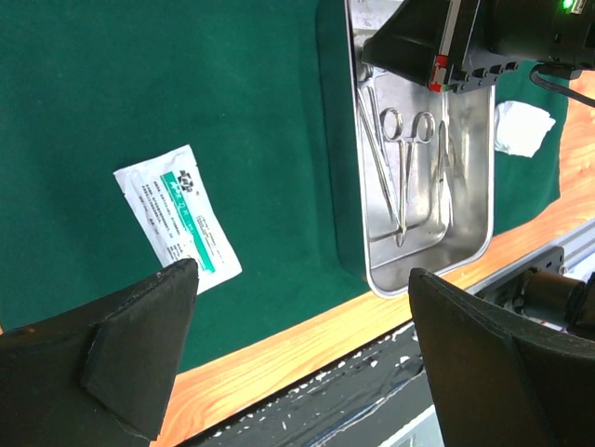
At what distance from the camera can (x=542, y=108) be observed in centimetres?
43.4

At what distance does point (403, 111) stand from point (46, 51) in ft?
0.84

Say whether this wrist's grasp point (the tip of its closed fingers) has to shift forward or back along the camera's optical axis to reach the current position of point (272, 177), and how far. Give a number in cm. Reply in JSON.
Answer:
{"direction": "forward", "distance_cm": 11.3}

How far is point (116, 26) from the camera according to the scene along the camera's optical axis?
0.20 meters

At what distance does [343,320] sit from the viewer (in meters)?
0.33

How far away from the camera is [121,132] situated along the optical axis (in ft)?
0.68

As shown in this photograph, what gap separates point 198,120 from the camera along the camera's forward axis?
22.8cm

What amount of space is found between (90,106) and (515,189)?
433mm

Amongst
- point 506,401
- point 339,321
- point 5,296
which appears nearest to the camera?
point 506,401

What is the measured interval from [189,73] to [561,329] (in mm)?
492

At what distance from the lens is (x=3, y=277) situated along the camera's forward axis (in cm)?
18.8

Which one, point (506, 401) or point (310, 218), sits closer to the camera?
point (506, 401)

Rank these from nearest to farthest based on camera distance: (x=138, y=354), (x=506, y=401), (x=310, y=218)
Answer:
(x=506, y=401), (x=138, y=354), (x=310, y=218)

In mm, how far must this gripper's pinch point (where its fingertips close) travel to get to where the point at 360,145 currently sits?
128

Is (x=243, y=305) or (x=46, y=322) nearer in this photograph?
(x=46, y=322)

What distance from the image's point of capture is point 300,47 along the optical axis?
0.842 ft

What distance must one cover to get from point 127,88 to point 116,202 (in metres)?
0.07

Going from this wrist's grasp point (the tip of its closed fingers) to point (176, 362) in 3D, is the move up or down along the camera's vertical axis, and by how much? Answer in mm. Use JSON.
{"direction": "down", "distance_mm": 29}

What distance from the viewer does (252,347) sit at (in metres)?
0.28

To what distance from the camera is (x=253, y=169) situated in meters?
0.25

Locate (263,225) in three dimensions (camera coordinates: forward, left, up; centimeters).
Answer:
(26.4, 2.9, 0.1)

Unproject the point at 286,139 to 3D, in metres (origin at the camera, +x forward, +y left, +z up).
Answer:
(0.263, 0.012, 0.063)

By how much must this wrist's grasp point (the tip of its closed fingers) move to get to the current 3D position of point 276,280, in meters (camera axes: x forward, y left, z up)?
(0.127, 0.019, -0.022)

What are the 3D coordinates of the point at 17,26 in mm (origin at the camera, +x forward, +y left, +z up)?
(176, 140, 98)

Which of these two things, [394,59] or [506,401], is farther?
[394,59]

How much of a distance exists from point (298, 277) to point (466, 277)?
233 mm

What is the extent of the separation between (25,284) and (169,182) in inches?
3.72
